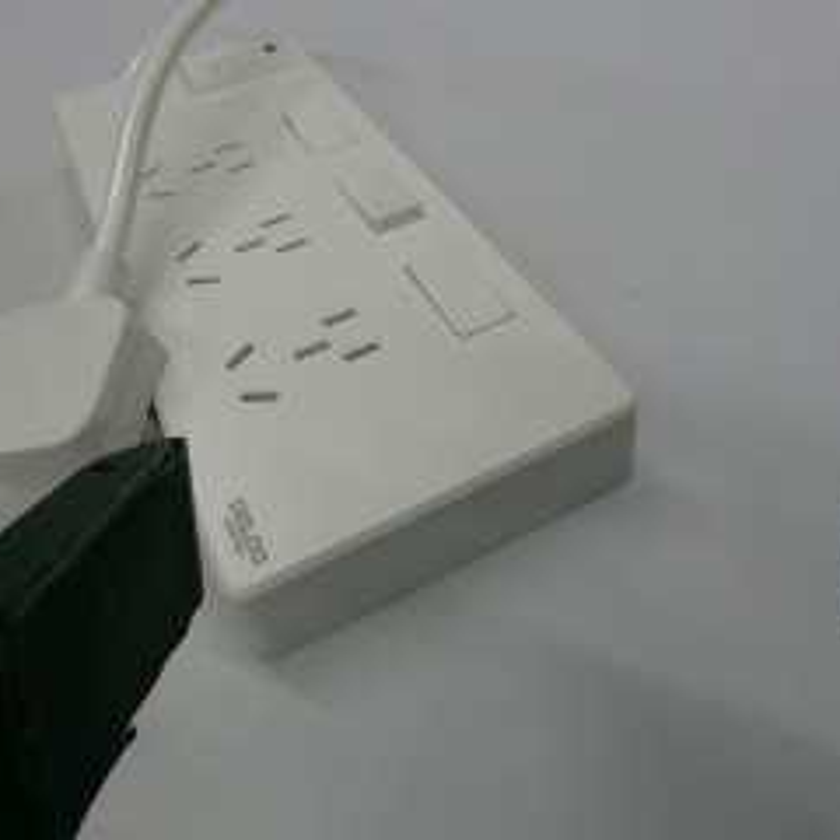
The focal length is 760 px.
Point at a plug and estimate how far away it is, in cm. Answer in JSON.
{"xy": [47, 411], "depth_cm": 14.1}
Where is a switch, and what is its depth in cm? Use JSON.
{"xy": [446, 271], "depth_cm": 17.7}
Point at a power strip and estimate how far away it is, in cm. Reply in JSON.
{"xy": [390, 397], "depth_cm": 15.4}
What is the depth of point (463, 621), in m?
0.148
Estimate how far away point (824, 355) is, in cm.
18.5
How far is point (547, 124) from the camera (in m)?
0.265
